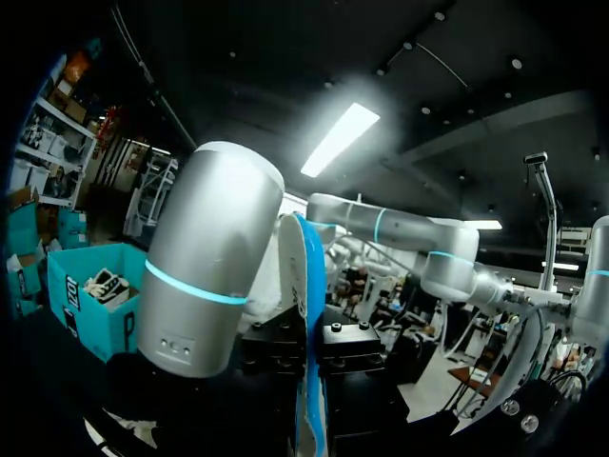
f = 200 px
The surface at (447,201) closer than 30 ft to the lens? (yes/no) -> yes
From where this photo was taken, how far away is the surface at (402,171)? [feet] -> roughly 9.7 ft
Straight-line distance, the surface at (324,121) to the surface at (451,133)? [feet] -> roughly 5.5 ft
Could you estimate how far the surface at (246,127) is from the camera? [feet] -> roughly 10.2 ft
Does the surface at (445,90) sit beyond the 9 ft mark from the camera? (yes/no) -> no
